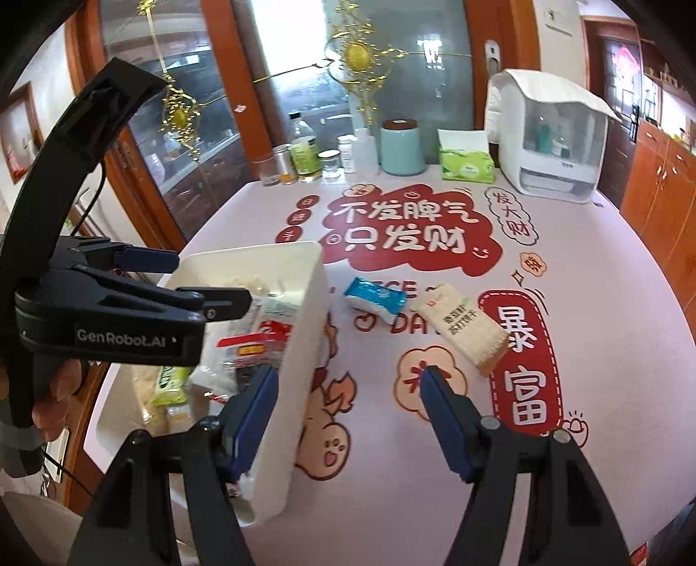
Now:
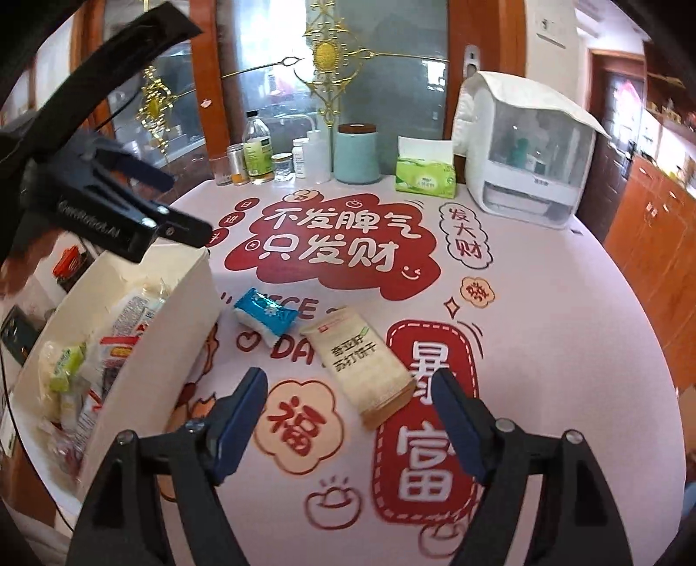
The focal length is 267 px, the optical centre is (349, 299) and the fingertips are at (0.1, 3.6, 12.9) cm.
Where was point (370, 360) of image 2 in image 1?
[474, 323]
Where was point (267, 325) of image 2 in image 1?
[384, 306]
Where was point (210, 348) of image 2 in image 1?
[329, 334]
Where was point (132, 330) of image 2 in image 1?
[253, 328]
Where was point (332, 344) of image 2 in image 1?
[442, 315]
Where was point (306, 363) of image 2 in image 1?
[422, 333]
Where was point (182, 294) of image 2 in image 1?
[314, 287]
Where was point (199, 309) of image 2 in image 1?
[321, 300]
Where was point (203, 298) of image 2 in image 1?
[323, 289]
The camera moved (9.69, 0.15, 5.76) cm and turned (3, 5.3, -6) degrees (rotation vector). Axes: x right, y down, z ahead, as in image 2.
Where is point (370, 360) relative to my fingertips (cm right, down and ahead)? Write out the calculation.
In image 1: (474, 323)
Lens distortion: too large to triangulate
Depth ~ 24.1 cm
Right of the camera = (x - centre x) * depth / focal length = (370 - 349) * 24.1 / 267 = 1.9 cm
Down from the camera = (y - centre y) * depth / focal length = (360 - 299) * 24.1 / 267 = 5.5 cm
Offset = (right, down, depth) - fingertips = (1.9, 5.5, 24.1) - (0.1, 3.6, 12.9) = (1.8, 1.9, 11.2) cm
Between the fingers? no
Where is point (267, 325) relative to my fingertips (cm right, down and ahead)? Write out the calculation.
In image 1: (384, 306)
Lens distortion: small
With the camera's turn undone = (384, 306) rotated by (-3, -5.3, 6) degrees = (358, 322)
Parallax in x = 358 - 267 = 91 px
Pixels from centre = 358 - 349 = 9 px
Depth = (focal length * move right - pixels from centre * move ahead) / parallax = (267 * 9.69 - 9 * 5.76) / 91 = (2587.23 - 51.84) / 91 = 2535.39 / 91 = 27.9 cm
Right of the camera ~ -8.9 cm
Down from the camera ~ 2.7 cm
Offset = (right, down, depth) - fingertips = (-8.9, 2.7, 27.9) - (0.1, 3.6, 12.9) = (-9.0, -0.9, 15.0) cm
Between the fingers? no
